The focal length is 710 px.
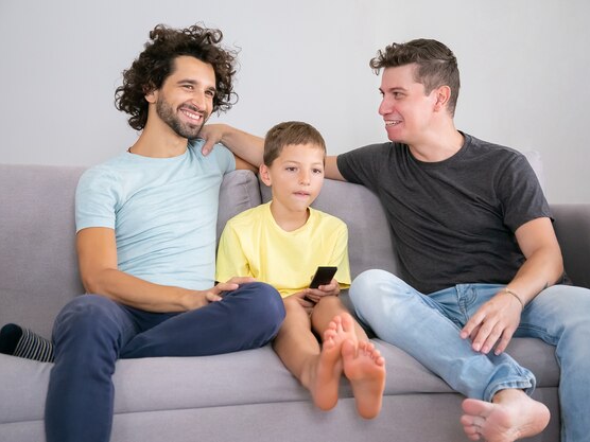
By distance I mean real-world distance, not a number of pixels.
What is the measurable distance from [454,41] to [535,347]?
166 centimetres

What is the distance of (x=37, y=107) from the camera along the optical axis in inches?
103

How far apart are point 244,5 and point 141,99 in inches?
29.0

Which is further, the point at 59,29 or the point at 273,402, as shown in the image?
the point at 59,29

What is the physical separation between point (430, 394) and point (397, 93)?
94 cm

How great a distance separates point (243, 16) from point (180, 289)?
139 centimetres

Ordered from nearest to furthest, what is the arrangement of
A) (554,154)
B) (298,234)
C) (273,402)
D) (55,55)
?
1. (273,402)
2. (298,234)
3. (55,55)
4. (554,154)

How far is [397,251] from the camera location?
7.17ft

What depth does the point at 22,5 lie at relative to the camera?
8.50ft

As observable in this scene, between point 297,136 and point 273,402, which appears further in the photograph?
point 297,136

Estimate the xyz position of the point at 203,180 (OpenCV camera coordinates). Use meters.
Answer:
(-0.27, -0.12, 2.11)

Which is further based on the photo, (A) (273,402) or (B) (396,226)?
(B) (396,226)

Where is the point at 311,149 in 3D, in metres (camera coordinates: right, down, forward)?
(0.05, -0.20, 2.02)

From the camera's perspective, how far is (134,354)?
1616 millimetres

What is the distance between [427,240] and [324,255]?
30 centimetres

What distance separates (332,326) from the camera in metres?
1.45

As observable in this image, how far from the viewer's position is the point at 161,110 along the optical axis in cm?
211

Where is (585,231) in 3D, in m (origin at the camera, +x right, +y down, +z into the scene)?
(0.88, 0.03, 2.15)

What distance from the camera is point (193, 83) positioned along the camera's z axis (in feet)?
6.94

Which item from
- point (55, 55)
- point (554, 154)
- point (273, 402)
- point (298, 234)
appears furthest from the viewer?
point (554, 154)

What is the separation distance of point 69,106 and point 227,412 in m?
1.54

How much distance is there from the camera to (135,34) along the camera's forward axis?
8.72 feet

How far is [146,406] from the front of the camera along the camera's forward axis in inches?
58.5
